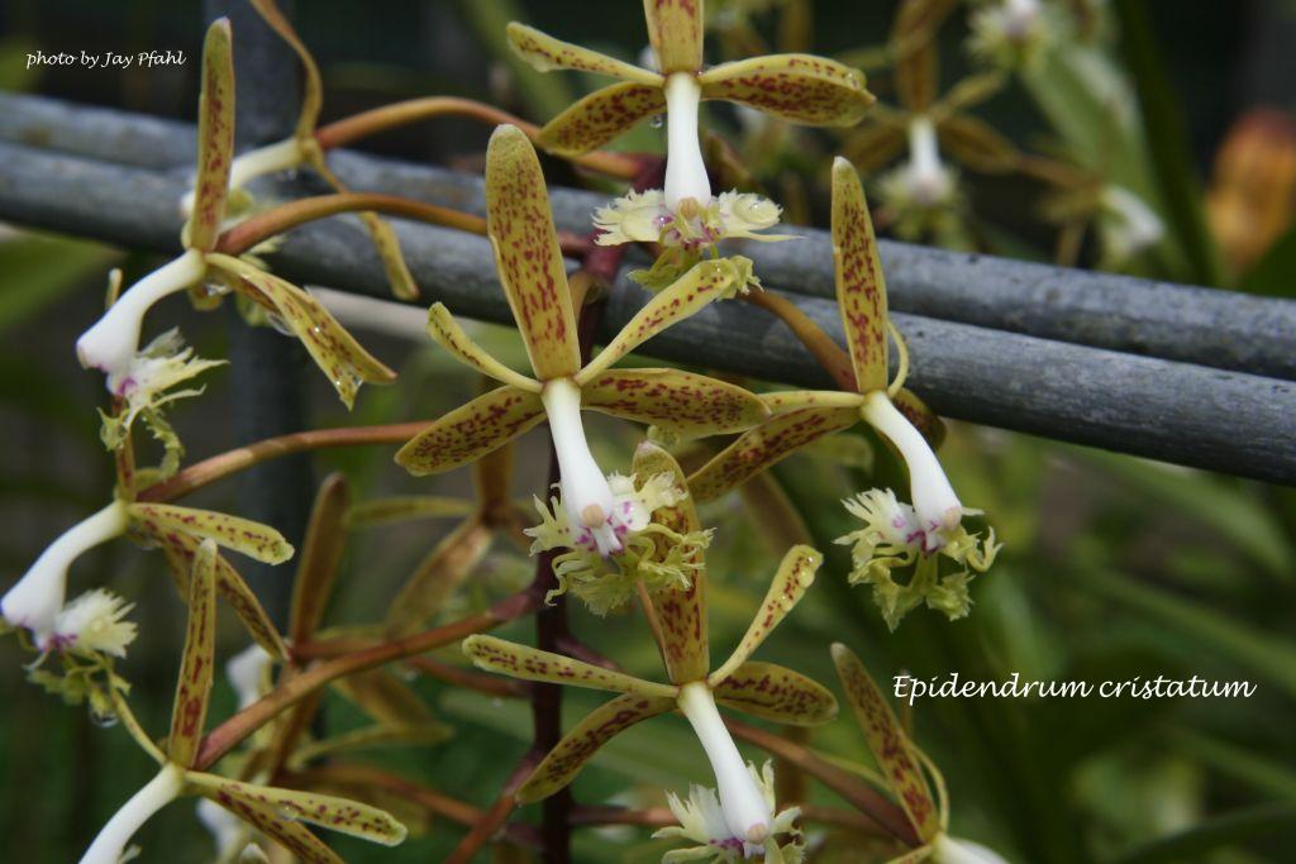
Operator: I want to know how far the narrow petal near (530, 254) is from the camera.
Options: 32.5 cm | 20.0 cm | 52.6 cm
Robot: 20.0 cm
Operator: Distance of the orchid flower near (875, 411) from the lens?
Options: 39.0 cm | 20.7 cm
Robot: 20.7 cm
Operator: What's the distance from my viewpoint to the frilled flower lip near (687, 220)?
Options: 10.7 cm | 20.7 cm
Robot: 20.7 cm
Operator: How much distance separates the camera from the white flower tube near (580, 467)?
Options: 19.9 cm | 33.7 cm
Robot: 19.9 cm
